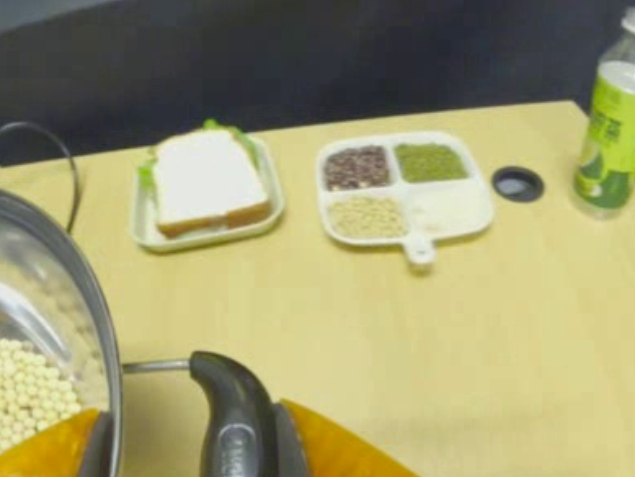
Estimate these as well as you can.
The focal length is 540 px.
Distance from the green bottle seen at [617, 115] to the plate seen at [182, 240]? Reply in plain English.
I get 16.2 inches.

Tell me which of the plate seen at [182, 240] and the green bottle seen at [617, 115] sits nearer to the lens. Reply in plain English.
The green bottle sits closer.

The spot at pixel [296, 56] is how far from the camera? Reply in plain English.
Approximately 25.8 inches.

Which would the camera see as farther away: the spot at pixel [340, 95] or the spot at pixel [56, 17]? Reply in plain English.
The spot at pixel [340, 95] is the farther one.

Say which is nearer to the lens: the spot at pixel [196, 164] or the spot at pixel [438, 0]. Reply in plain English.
The spot at pixel [196, 164] is closest.

